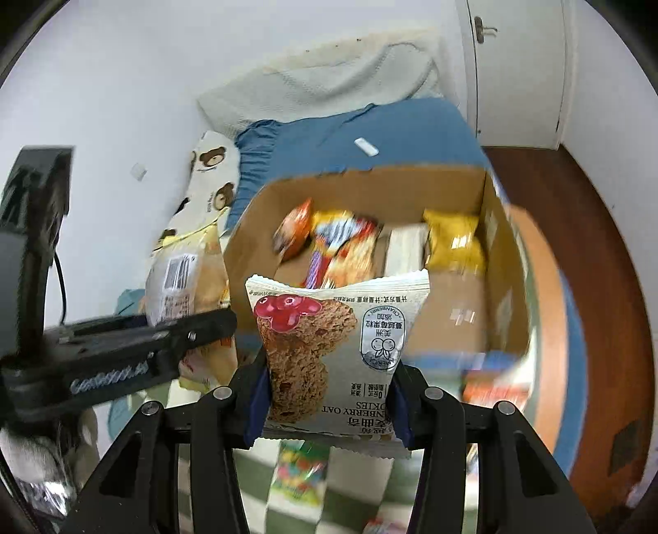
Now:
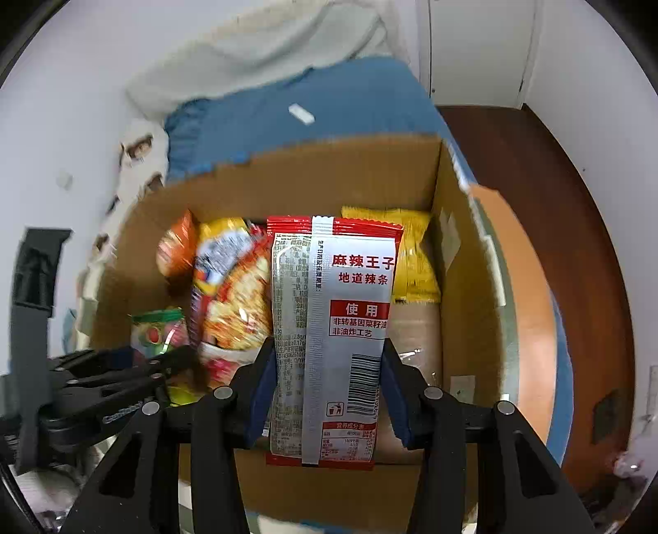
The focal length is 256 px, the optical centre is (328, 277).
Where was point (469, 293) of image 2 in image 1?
[503, 249]
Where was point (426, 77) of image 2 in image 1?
[473, 119]
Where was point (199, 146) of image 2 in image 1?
[271, 164]
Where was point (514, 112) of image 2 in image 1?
[551, 152]
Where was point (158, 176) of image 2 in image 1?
[231, 184]
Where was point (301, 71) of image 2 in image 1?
[364, 106]
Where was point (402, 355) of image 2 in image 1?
[462, 303]
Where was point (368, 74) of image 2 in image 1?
[424, 114]
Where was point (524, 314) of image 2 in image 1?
[540, 278]
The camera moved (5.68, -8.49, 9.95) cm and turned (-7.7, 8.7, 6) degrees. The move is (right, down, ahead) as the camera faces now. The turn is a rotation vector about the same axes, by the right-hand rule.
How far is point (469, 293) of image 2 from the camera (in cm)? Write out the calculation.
In image 1: (503, 249)
Lens distortion: too large to triangulate
Depth by eye ≈ 13.4 cm
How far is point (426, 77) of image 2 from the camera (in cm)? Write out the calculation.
In image 1: (473, 119)
Lens distortion: too large to triangulate
Depth by eye ≈ 107.8 cm
